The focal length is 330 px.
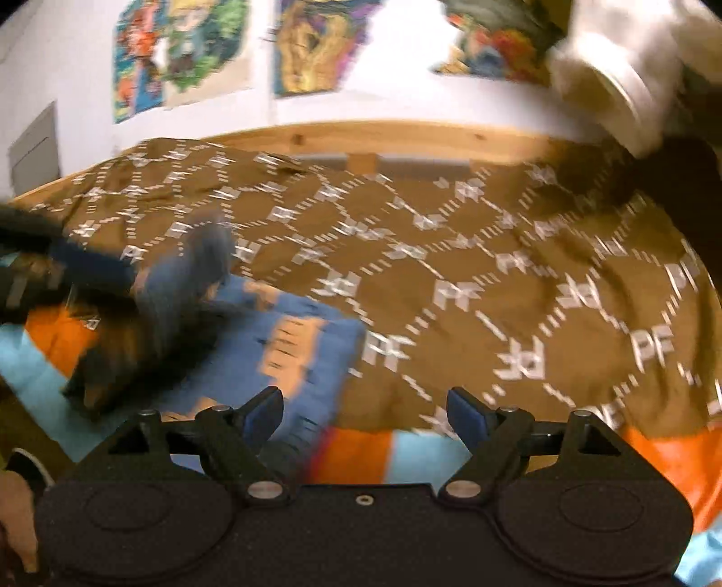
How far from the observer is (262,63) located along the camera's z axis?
1.602 feet

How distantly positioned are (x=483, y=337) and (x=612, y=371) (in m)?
0.10

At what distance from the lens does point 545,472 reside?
0.06 metres

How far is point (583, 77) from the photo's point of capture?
0.597ft

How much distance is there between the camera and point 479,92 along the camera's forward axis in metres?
0.43

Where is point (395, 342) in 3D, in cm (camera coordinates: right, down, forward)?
(2.2, 2.5, 24.5)

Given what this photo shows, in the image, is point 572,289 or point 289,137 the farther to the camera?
point 289,137

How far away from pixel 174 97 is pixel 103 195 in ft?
1.21

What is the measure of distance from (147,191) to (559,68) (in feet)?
1.78

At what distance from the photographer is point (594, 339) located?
0.19 meters

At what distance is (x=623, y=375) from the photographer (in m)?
0.16

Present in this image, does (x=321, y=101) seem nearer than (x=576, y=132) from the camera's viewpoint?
No

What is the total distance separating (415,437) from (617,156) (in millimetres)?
355

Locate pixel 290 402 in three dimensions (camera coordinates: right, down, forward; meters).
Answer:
(-0.047, 0.059, 0.201)

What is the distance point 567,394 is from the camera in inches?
7.08

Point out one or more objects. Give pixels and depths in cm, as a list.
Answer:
- pants (289, 342): 23.5 cm
- bedspread (451, 270): 27.2 cm

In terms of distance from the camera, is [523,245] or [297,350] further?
[523,245]

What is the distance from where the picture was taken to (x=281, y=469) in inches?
6.56
